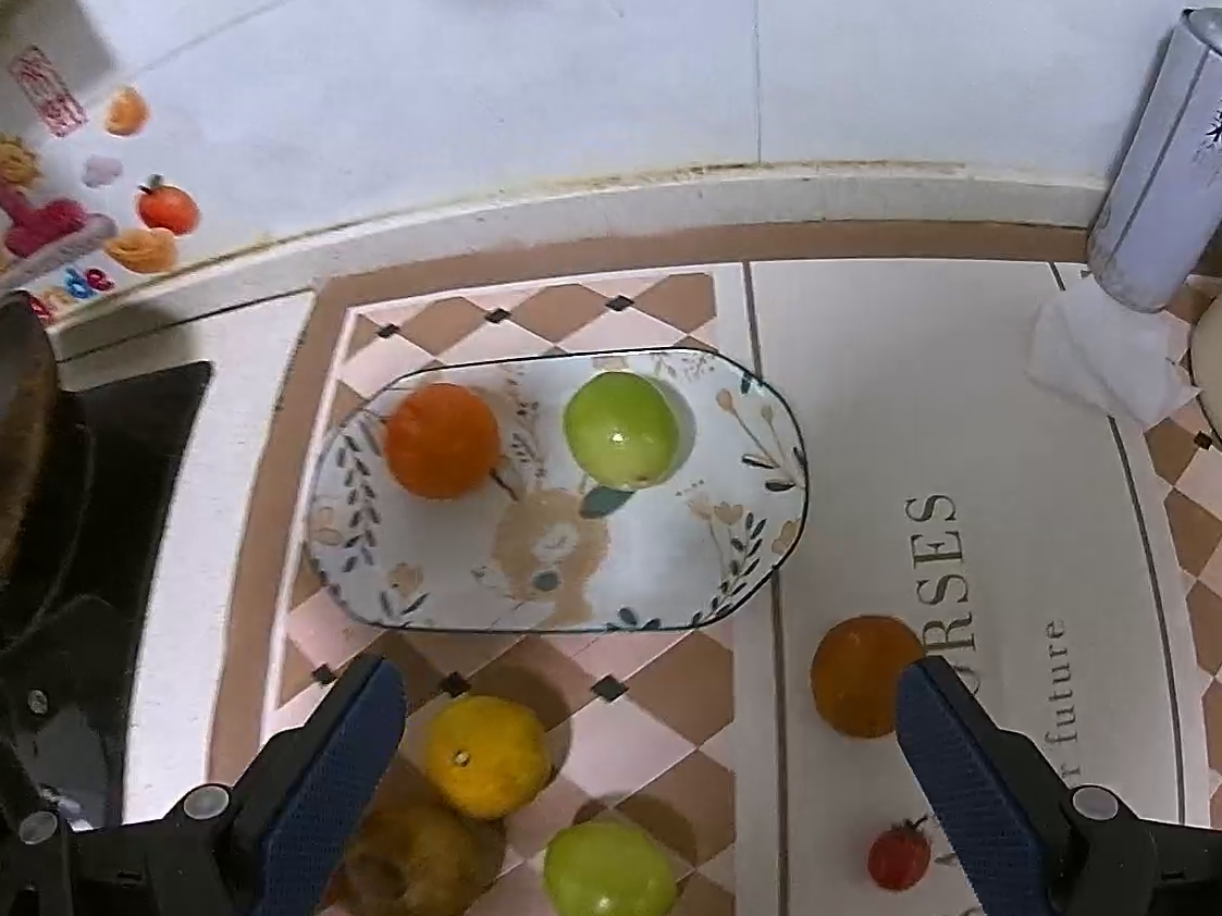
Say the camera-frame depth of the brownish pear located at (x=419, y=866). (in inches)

approximately 9.5 inches

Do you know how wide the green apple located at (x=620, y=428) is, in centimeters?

approximately 5.4 centimeters

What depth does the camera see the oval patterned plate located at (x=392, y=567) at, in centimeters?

approximately 35.2 centimeters

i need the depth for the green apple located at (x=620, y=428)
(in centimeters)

approximately 32.1 centimeters

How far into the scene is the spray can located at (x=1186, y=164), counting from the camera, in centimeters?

approximately 26.6 centimeters

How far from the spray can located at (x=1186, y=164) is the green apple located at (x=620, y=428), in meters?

approximately 0.369 meters

